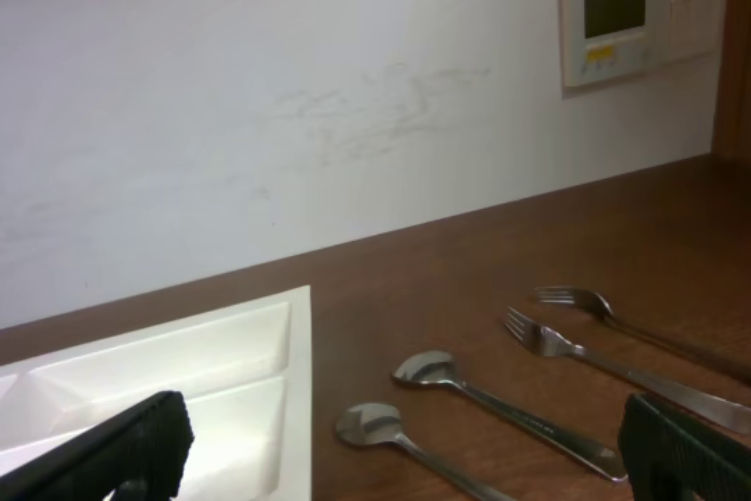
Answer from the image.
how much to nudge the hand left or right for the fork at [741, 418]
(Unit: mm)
right 210
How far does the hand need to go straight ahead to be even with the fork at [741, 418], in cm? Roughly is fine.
14
